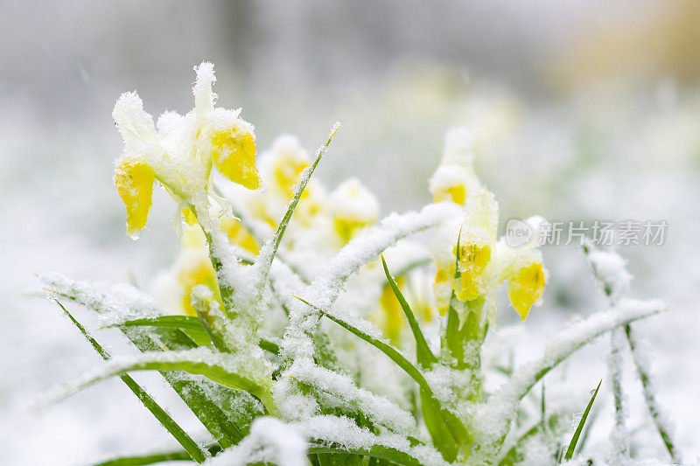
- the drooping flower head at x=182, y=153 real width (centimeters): 5.7
